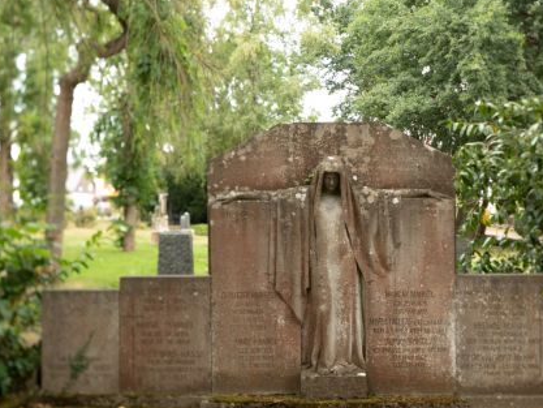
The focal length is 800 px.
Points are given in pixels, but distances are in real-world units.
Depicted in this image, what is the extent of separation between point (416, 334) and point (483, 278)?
0.87 metres

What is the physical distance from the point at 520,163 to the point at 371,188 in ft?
6.35

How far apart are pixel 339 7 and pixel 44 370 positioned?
20924 mm

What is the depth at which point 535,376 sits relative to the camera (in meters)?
7.63

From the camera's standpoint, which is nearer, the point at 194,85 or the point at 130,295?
the point at 130,295

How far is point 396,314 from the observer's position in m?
7.78

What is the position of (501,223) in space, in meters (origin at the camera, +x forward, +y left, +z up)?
(9.67, -2.83, -0.24)

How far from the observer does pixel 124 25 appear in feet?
37.2

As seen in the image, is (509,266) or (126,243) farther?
(126,243)

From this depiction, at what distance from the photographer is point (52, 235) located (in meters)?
13.4

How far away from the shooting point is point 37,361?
8.12m

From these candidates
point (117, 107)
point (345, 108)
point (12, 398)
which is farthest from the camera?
point (345, 108)

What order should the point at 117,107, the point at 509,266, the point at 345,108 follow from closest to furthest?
the point at 509,266 < the point at 117,107 < the point at 345,108

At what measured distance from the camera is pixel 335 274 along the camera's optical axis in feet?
25.3

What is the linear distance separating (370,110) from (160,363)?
45.5 feet

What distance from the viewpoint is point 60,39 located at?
8.69 m

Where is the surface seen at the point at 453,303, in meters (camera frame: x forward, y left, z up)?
(7.75, -1.80, -0.97)

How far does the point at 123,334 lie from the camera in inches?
313

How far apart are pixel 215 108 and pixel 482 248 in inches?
194

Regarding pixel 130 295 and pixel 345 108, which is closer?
pixel 130 295

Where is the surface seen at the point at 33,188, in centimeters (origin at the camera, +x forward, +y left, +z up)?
(1669, 481, 30)

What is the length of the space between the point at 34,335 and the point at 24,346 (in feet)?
1.83

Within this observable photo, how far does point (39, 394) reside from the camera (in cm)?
790
